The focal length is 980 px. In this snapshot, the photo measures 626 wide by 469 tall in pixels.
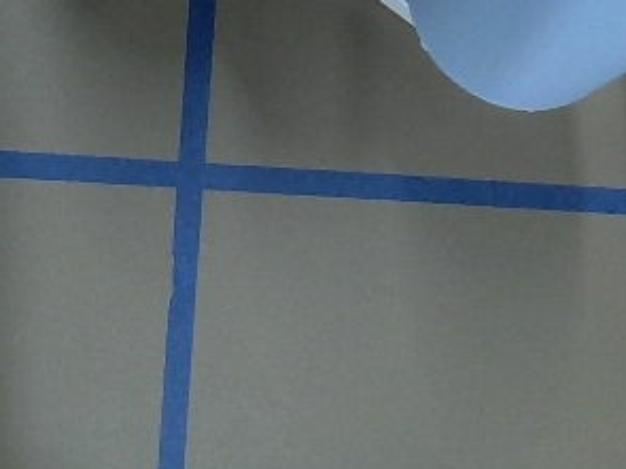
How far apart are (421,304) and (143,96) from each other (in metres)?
0.132

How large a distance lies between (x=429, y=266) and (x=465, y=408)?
57mm

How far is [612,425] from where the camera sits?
15.64 inches

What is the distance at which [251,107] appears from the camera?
368 mm

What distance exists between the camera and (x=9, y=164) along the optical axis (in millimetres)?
354

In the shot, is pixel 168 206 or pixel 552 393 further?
pixel 552 393

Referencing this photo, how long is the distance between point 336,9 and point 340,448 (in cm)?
16.7

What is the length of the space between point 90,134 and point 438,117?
5.20 inches

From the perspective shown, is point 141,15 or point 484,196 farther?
point 484,196

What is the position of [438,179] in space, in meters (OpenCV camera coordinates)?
(0.047, -0.021, 0.382)

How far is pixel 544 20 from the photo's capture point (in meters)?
0.267

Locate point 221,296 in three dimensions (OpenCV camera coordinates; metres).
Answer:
(-0.034, 0.023, 0.370)

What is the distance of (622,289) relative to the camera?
1.299 ft

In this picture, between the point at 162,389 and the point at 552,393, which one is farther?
the point at 552,393

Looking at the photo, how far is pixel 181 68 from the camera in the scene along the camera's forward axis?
1.192 ft

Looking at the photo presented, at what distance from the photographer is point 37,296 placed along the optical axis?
0.358 meters

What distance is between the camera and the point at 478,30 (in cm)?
28.8

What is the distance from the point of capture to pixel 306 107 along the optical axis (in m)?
0.372

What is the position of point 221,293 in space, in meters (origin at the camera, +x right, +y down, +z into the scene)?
(-0.034, 0.022, 0.369)

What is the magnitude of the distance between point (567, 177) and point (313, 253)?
0.337 ft

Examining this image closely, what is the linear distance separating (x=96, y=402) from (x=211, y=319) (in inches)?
2.09
